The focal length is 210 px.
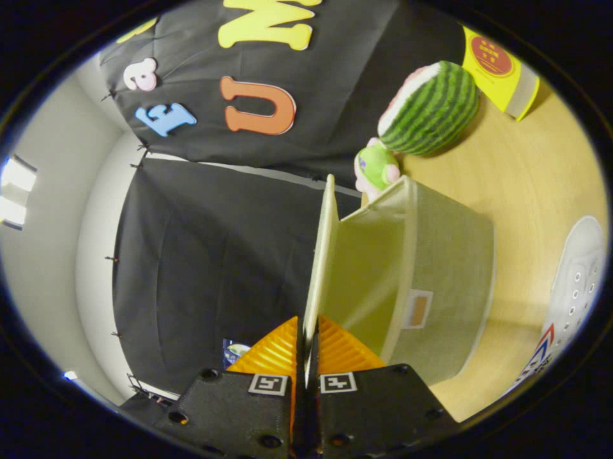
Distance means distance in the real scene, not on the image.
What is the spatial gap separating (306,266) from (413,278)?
0.905 meters

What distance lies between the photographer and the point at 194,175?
1007mm

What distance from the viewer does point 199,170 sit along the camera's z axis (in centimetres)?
101.4

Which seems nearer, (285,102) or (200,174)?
(285,102)

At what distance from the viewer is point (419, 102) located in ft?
0.804

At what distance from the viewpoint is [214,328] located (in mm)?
902

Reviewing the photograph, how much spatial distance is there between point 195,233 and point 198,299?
401 mm

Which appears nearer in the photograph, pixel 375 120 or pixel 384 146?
pixel 384 146

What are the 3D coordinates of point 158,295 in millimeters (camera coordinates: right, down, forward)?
(-835, 423, 870)

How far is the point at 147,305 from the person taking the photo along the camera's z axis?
2.758 ft

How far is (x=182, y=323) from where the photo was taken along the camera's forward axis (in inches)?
34.25

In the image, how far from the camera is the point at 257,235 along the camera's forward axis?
1011mm

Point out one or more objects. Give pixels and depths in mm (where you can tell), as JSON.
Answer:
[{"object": "yellow carton", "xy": [497, 70]}, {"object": "beige fabric storage box", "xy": [440, 268]}, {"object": "watermelon plush", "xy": [431, 108], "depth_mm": 241}, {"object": "white shoe", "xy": [578, 280]}, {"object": "storage box lid", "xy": [320, 255]}, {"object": "wooden tabletop", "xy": [523, 185]}]

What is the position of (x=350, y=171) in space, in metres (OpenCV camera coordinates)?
(0.202, -0.306, 0.891)

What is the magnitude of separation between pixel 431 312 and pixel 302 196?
3.187ft

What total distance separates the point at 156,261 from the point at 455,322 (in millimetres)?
1247

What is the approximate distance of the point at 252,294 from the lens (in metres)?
0.971

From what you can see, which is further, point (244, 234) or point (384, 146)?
point (244, 234)
